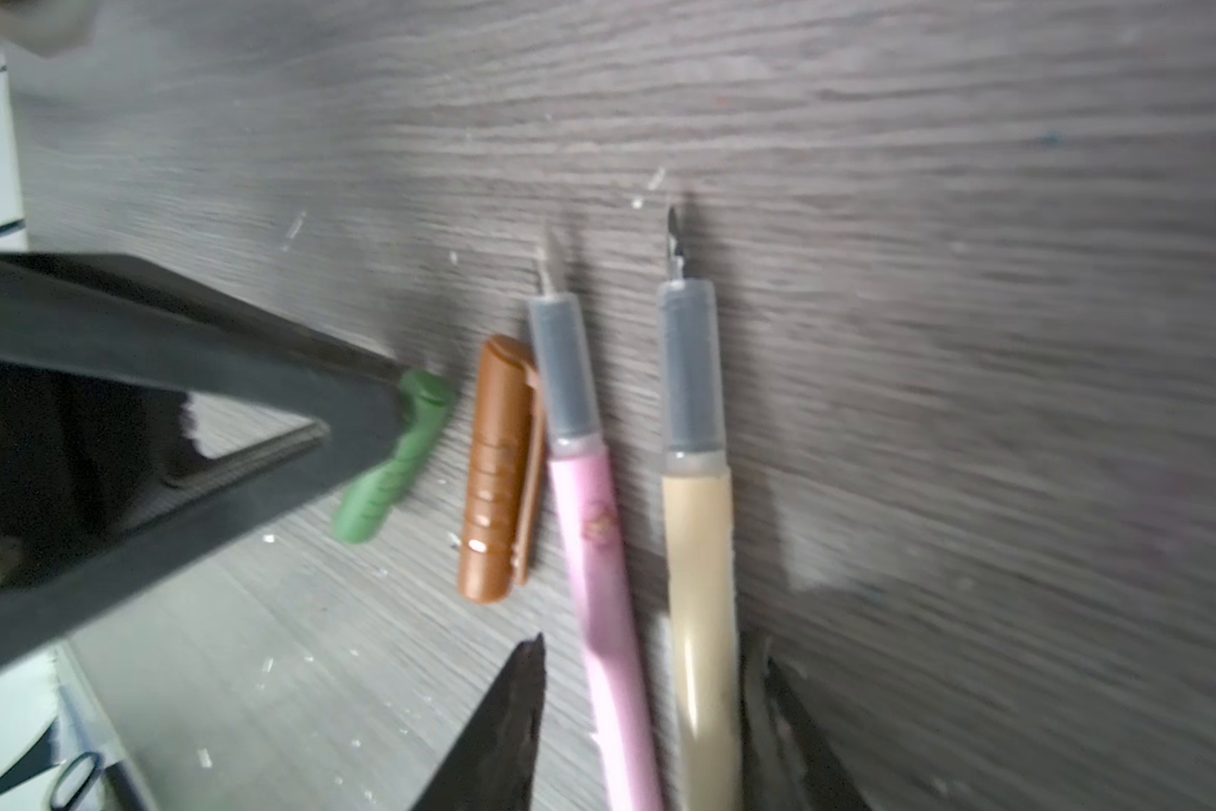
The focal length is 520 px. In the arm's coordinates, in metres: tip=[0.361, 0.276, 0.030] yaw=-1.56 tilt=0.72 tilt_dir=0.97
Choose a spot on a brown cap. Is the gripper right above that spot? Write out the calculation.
Brown cap: pixel (496, 473)
Spot straight below the gripper: (676, 633)
Error right in the image ~ -0.040 m
Error up in the image ~ 0.027 m
Image right, in the arm's axes = (cos(yaw), sin(yaw)) = (cos(-1.56), sin(-1.56)) = (0.011, -1.000)
Image up, in the arm's axes = (-sin(yaw), cos(yaw)) = (1.000, 0.011)
Move = error right * image right + error up * image up = -0.040 * (0.011, -1.000) + 0.027 * (1.000, 0.011) = (0.027, 0.040) m
Target = tip + move = (0.361, 0.276) + (0.027, 0.040) = (0.388, 0.316) m
Distance to move = sqrt(0.027**2 + 0.040**2) = 0.048 m
Lined up (within 0.02 m)? 0.048 >= 0.02, so no
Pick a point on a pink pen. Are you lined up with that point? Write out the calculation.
Pink pen: pixel (596, 544)
Spot straight below the gripper: (676, 633)
Error right in the image ~ -0.013 m
Error up in the image ~ 0.018 m
Image right, in the arm's axes = (cos(yaw), sin(yaw)) = (cos(-1.56), sin(-1.56)) = (0.011, -1.000)
Image up, in the arm's axes = (-sin(yaw), cos(yaw)) = (1.000, 0.011)
Move = error right * image right + error up * image up = -0.013 * (0.011, -1.000) + 0.018 * (1.000, 0.011) = (0.018, 0.013) m
Target = tip + move = (0.361, 0.276) + (0.018, 0.013) = (0.379, 0.289) m
Distance to move = sqrt(0.018**2 + 0.013**2) = 0.022 m
Lined up (within 0.02 m)? 0.022 >= 0.02, so no
